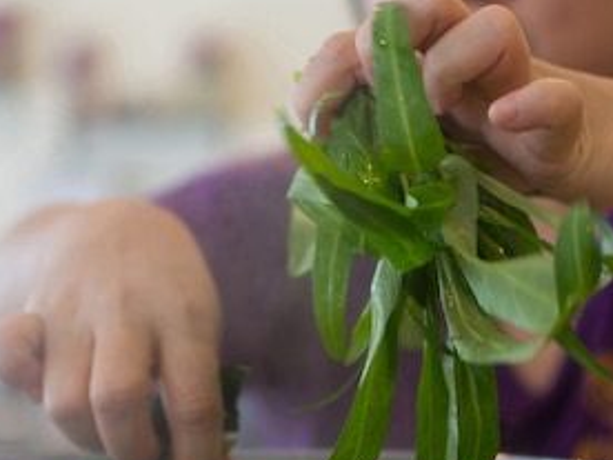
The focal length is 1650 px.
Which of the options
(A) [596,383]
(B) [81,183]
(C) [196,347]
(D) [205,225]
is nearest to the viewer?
(C) [196,347]

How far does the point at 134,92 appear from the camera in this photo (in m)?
5.83

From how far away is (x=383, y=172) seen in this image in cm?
64

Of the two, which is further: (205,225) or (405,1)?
(205,225)

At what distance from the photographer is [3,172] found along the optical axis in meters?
5.86

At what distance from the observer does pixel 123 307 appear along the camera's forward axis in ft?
2.54

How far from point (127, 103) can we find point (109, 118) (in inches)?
3.4

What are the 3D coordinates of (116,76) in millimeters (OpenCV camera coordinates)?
(-667, -537, 5839)

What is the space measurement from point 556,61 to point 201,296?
0.45 metres

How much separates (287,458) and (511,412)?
0.39 meters

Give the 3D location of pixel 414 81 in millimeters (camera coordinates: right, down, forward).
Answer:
(40, -55, 620)

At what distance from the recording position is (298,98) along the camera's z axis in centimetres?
68

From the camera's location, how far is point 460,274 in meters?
0.61

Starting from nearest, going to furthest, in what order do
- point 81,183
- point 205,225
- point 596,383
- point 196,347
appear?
point 196,347 → point 205,225 → point 596,383 → point 81,183

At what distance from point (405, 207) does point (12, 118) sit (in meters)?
5.40

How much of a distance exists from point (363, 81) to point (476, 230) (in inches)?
3.4

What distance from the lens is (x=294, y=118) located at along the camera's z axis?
69 cm

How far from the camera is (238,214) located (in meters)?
1.01

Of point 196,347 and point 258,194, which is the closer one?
point 196,347

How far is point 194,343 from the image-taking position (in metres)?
0.76

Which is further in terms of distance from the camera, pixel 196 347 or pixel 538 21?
pixel 538 21

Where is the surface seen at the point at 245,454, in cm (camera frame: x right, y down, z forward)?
(-3, 11, 80)

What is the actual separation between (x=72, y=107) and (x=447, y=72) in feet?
17.2
